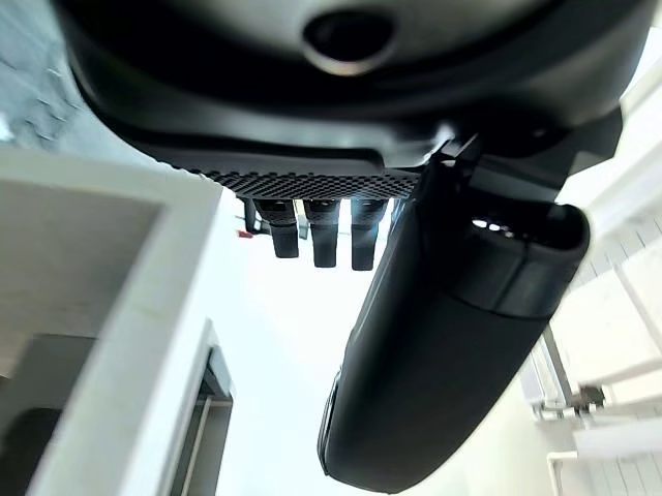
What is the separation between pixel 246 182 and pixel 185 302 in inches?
10.29

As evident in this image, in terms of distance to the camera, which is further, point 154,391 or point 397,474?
point 154,391

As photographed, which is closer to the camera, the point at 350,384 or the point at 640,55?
the point at 640,55

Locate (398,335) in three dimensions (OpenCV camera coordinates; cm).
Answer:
(1.2, 1.6, 6.9)

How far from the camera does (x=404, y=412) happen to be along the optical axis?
76 millimetres

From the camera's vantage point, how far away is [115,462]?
0.232m

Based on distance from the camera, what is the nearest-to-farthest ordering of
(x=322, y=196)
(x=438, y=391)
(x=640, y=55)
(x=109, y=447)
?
(x=640, y=55)
(x=438, y=391)
(x=322, y=196)
(x=109, y=447)

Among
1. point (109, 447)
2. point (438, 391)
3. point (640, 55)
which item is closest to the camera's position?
point (640, 55)

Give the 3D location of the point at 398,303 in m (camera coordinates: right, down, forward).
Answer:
(0.011, 0.009, 0.067)

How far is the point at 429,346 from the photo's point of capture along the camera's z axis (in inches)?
2.68

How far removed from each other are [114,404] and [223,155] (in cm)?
28.5

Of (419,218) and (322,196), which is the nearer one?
(419,218)

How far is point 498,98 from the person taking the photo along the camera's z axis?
0.154 feet

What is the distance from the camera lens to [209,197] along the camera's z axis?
1.224 ft

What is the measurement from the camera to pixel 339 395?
0.085 m

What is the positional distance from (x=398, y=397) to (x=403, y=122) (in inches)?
2.36

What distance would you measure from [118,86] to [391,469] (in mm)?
100

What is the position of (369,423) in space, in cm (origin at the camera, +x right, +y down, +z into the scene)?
(0.6, 3.9, 7.6)

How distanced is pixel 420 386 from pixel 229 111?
69 mm

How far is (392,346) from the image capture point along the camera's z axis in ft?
0.229

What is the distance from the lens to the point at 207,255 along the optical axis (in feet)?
1.106

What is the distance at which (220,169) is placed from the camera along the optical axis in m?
0.071

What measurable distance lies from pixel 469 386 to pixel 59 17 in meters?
0.097
